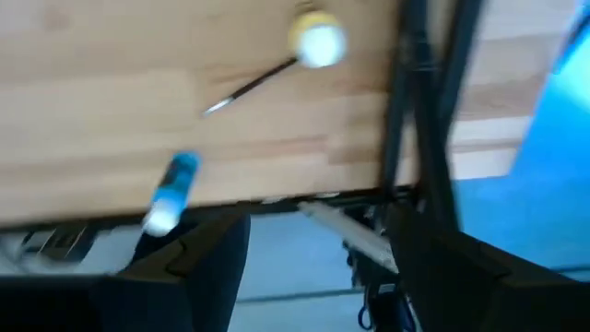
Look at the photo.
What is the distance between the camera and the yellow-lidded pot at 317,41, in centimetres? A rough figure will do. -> Around 20cm.
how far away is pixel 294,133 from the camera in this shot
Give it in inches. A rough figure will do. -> Its depth is about 14in.
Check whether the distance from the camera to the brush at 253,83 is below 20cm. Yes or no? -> no
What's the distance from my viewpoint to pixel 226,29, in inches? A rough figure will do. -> It's roughly 11in from the lens.
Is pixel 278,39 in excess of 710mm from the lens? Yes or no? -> no
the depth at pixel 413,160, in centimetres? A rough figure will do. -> Its depth is about 38cm.
